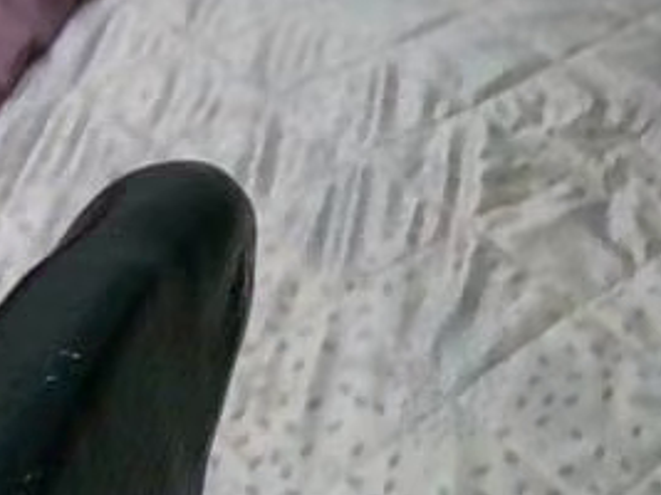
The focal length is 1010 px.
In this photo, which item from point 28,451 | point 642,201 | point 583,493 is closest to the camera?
point 28,451

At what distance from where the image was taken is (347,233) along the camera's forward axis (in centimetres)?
63.1

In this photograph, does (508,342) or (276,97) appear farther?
(276,97)

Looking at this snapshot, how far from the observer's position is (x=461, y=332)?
567mm

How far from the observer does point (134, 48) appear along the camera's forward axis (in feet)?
2.603

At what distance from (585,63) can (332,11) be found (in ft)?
0.689

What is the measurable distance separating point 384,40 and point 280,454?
1.257 feet

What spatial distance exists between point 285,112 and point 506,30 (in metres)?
0.199

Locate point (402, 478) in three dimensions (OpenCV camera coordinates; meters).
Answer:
(0.035, 0.112, 0.501)

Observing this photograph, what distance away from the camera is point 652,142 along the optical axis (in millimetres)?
682

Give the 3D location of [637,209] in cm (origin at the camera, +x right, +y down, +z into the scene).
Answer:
(19.7, -2.4, 63.2)

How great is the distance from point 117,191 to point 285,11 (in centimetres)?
75.0

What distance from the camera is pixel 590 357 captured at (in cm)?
54.6

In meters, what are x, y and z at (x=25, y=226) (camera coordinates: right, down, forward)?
(-0.181, -0.014, 0.653)

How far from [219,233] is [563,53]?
2.350ft

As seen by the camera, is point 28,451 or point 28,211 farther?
point 28,211

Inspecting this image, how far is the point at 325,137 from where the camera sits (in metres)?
0.703

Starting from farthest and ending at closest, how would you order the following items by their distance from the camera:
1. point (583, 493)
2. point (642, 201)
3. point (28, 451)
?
point (642, 201)
point (583, 493)
point (28, 451)

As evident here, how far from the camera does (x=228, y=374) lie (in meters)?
0.103

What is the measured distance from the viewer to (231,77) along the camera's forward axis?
0.758 meters

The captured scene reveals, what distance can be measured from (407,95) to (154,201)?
0.654 meters

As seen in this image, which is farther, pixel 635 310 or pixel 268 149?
pixel 268 149

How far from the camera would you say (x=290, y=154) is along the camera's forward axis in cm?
69.1
